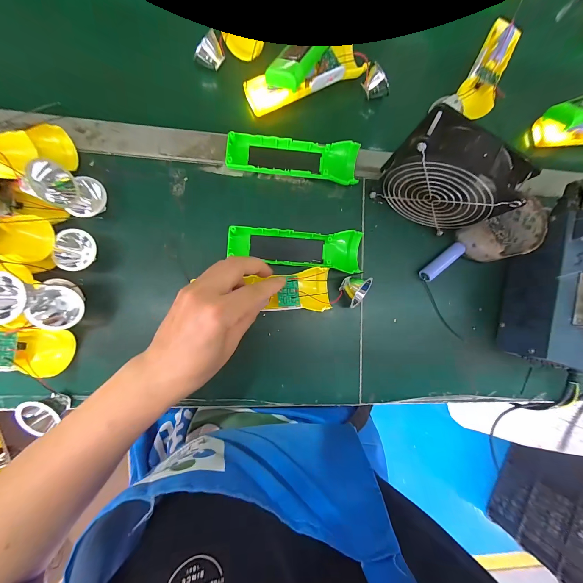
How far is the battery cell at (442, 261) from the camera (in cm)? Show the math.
Endpoints: (421, 279), (463, 244)
True span ≈ 7.3 cm
Span in pixels = sqrt((463 - 421)^2 + (279 - 244)^2) = 55 px
Focal length ≈ 250 px
Distance from the camera = focal length * true span / span in pixels = 250 * 7.3 / 55 = 33.2 cm
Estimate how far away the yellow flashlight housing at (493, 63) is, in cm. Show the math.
Endpoints: (515, 26), (465, 116)
True span ≈ 14.5 cm
Span in pixels = sqrt((515 - 465)^2 + (116 - 26)^2) = 103 px
Distance from the camera = focal length * true span / span in pixels = 250 * 14.5 / 103 = 35.2 cm
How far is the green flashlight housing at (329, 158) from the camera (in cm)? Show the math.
Endpoints: (225, 153), (356, 164)
True span ≈ 16.4 cm
Span in pixels = sqrt((356 - 225)^2 + (164 - 153)^2) = 131 px
Distance from the camera = focal length * true span / span in pixels = 250 * 16.4 / 131 = 31.3 cm
